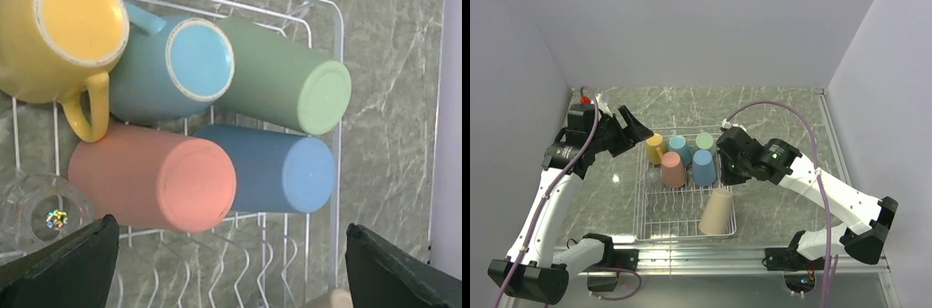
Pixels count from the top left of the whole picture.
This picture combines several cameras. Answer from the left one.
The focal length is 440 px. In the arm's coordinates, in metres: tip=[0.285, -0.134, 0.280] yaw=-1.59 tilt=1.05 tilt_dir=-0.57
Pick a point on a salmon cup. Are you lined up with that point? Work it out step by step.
Salmon cup: pixel (154, 180)
Spot straight below the gripper: (54, 193)
Offset right in the image ~ 0.042 m
Offset up in the image ~ 0.011 m
Image right, in the arm's axes = (cos(yaw), sin(yaw)) = (cos(-1.59), sin(-1.59)) = (-0.019, -1.000)
Image up, in the arm's axes = (-sin(yaw), cos(yaw)) = (1.000, -0.019)
Move = offset right * image right + offset up * image up = 0.042 * (-0.019, -1.000) + 0.011 * (1.000, -0.019) = (0.010, -0.042) m
New position = tip + move = (0.285, -0.134) + (0.010, -0.042) = (0.295, -0.176) m
Distance to move = sqrt(0.010**2 + (-0.042)**2) = 0.043 m
Lined up (within 0.02 m)? 0.043 >= 0.02, so no
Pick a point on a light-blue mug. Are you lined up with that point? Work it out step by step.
Light-blue mug: pixel (177, 69)
Spot straight below the gripper: (54, 193)
Offset right in the image ~ 0.068 m
Offset up in the image ~ 0.083 m
Image right, in the arm's axes = (cos(yaw), sin(yaw)) = (cos(-1.59), sin(-1.59)) = (-0.019, -1.000)
Image up, in the arm's axes = (-sin(yaw), cos(yaw)) = (1.000, -0.019)
Move = offset right * image right + offset up * image up = 0.068 * (-0.019, -1.000) + 0.083 * (1.000, -0.019) = (0.082, -0.070) m
New position = tip + move = (0.285, -0.134) + (0.082, -0.070) = (0.367, -0.204) m
Distance to move = sqrt(0.082**2 + (-0.070)**2) = 0.108 m
Lined up (within 0.02 m)? 0.108 >= 0.02, so no
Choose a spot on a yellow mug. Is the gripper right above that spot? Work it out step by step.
Yellow mug: pixel (47, 32)
Spot straight below the gripper: (54, 193)
Offset right in the image ~ -0.014 m
Offset up in the image ~ 0.093 m
Image right, in the arm's axes = (cos(yaw), sin(yaw)) = (cos(-1.59), sin(-1.59)) = (-0.019, -1.000)
Image up, in the arm's axes = (-sin(yaw), cos(yaw)) = (1.000, -0.019)
Move = offset right * image right + offset up * image up = -0.014 * (-0.019, -1.000) + 0.093 * (1.000, -0.019) = (0.093, 0.012) m
New position = tip + move = (0.285, -0.134) + (0.093, 0.012) = (0.378, -0.122) m
Distance to move = sqrt(0.093**2 + 0.012**2) = 0.094 m
Lined up (within 0.02 m)? 0.094 >= 0.02, so no
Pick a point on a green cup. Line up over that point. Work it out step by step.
Green cup: pixel (290, 86)
Spot straight below the gripper: (54, 193)
Offset right in the image ~ 0.150 m
Offset up in the image ~ 0.078 m
Image right, in the arm's axes = (cos(yaw), sin(yaw)) = (cos(-1.59), sin(-1.59)) = (-0.019, -1.000)
Image up, in the arm's axes = (-sin(yaw), cos(yaw)) = (1.000, -0.019)
Move = offset right * image right + offset up * image up = 0.150 * (-0.019, -1.000) + 0.078 * (1.000, -0.019) = (0.075, -0.151) m
New position = tip + move = (0.285, -0.134) + (0.075, -0.151) = (0.360, -0.285) m
Distance to move = sqrt(0.075**2 + (-0.151)**2) = 0.169 m
Lined up to begin with (within 0.02 m)? 0.169 >= 0.02, so no
